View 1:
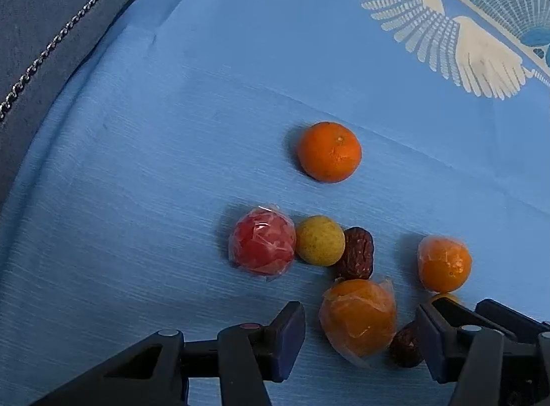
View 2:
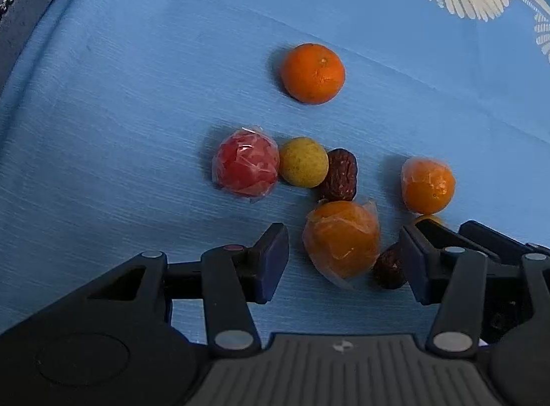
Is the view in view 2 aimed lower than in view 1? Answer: yes
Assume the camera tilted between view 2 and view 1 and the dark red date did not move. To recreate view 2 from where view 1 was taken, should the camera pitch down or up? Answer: down
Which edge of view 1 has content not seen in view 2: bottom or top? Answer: top
